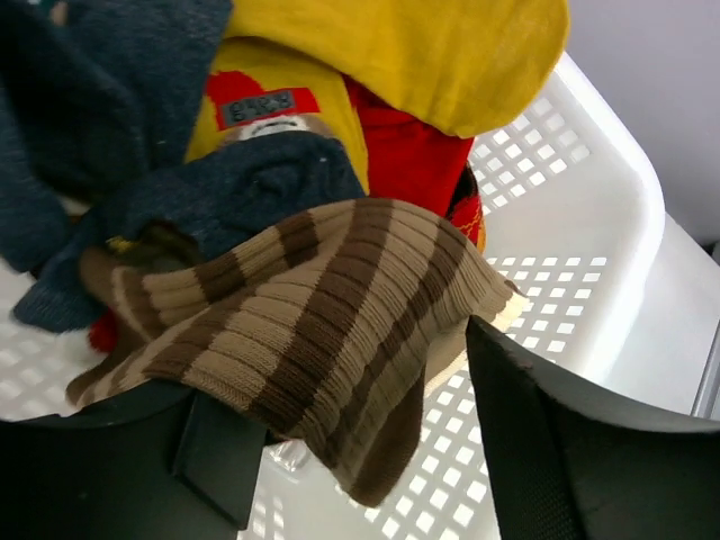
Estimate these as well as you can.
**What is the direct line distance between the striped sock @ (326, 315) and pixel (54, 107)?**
0.102 meters

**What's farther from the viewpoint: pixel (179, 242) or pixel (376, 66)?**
pixel (376, 66)

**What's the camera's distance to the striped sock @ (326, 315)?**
0.107 meters

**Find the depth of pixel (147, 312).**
0.132 meters

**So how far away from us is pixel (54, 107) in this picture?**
0.127 meters

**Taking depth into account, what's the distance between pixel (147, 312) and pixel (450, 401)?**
0.145 meters

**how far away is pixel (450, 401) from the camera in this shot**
0.215 meters

